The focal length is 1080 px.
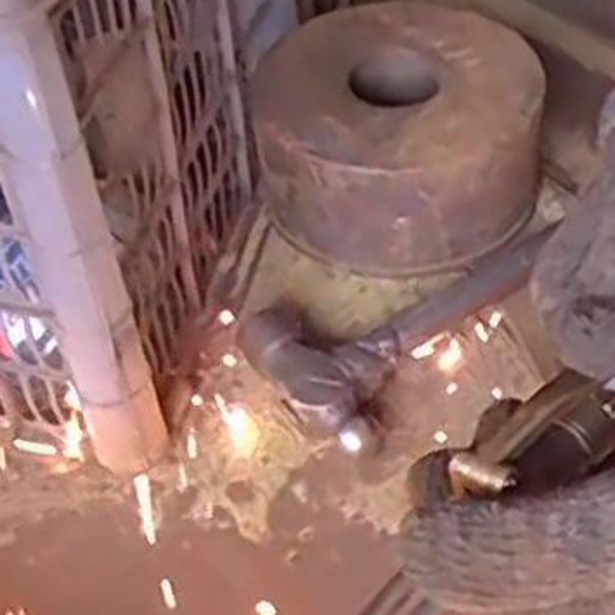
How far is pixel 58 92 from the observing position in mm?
388

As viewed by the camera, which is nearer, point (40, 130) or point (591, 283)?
point (591, 283)

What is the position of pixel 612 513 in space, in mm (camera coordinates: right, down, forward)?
(79, 53, 276)

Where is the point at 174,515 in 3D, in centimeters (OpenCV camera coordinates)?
(-6.3, 9.9, 51.6)

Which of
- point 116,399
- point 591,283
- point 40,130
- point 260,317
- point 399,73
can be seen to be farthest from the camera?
point 399,73

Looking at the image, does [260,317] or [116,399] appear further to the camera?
[260,317]

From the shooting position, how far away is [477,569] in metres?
0.29

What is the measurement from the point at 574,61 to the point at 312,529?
398 millimetres

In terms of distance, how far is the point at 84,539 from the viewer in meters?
0.51

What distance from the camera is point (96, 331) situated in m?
0.46

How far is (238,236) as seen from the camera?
2.091 ft

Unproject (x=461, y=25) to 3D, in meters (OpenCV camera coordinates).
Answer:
(0.091, -0.167, 0.641)

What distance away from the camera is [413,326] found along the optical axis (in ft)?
1.84

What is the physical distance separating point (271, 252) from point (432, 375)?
0.431 feet

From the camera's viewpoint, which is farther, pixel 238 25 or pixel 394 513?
pixel 238 25

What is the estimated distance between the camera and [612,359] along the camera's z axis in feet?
1.08

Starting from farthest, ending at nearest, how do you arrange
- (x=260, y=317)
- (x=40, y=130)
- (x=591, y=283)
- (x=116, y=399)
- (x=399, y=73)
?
(x=399, y=73) > (x=260, y=317) > (x=116, y=399) > (x=40, y=130) > (x=591, y=283)

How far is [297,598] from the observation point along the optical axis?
0.48m

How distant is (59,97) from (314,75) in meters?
0.25

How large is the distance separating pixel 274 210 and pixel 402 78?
0.11 meters

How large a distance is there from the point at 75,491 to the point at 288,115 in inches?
8.89

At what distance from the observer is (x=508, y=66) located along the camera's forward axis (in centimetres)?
60.9

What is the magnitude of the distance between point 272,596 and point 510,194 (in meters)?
0.26
